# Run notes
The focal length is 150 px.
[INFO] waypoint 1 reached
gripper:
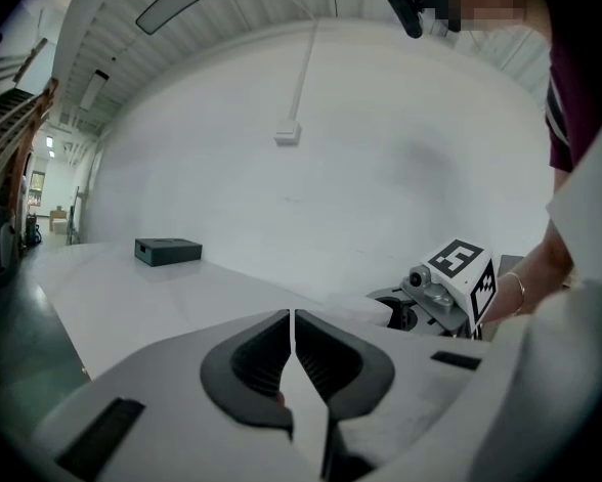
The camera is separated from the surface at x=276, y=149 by 55.1 centimetres.
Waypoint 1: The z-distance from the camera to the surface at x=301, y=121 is 53.1 centimetres.
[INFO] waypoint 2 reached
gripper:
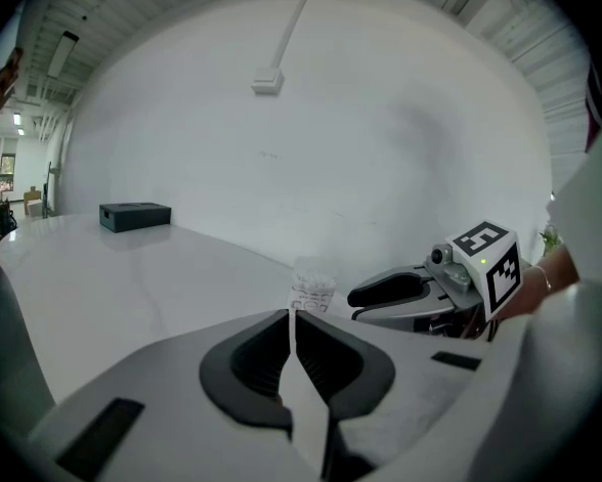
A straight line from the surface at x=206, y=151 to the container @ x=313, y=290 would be 57.7 centimetres long.
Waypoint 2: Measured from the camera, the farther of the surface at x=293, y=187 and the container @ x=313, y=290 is the surface at x=293, y=187.
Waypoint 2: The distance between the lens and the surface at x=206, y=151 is 45.0 centimetres.
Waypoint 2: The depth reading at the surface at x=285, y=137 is 42.7 centimetres.
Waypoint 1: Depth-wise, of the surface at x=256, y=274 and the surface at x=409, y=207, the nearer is the surface at x=409, y=207.
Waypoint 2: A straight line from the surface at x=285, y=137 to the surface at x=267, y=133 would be 6.1 centimetres long.
